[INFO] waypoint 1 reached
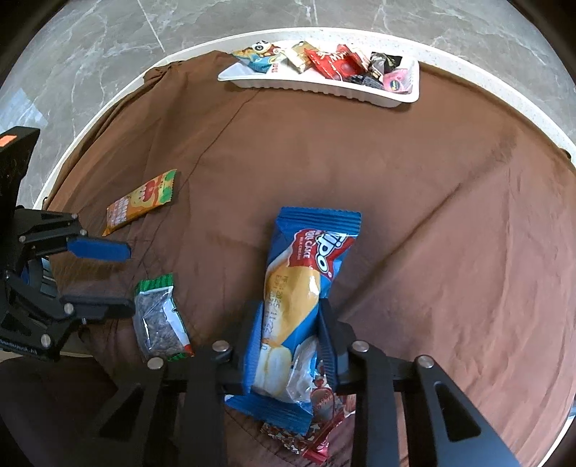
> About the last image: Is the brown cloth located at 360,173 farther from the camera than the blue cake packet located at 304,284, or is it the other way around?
The brown cloth.
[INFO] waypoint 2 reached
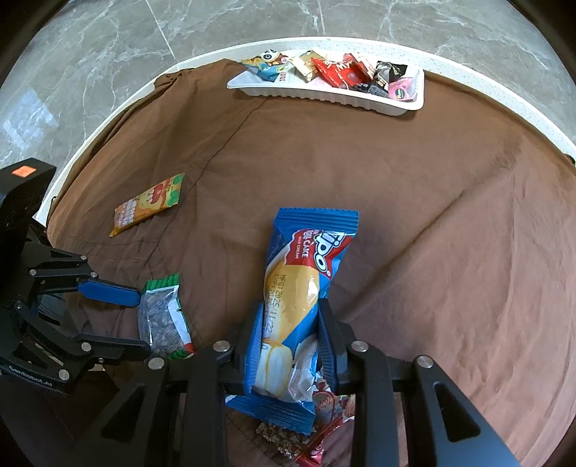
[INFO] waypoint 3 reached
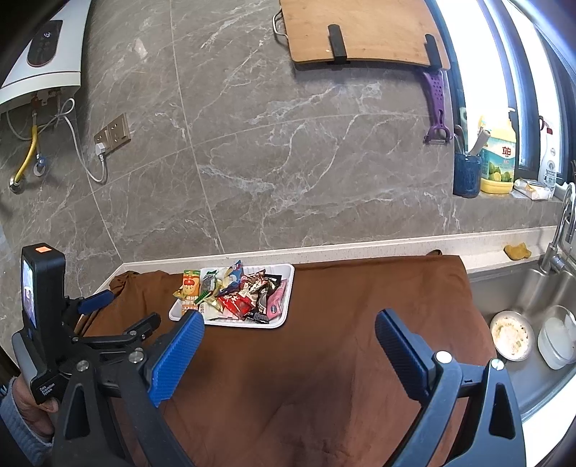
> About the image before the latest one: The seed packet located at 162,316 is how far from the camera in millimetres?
138 millimeters.
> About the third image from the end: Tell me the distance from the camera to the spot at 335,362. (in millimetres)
70 millimeters.
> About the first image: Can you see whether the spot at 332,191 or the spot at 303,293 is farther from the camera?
The spot at 332,191.
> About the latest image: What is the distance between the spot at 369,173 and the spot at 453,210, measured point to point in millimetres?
253 millimeters.
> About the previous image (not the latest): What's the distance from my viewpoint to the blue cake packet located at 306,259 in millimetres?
101 millimeters.
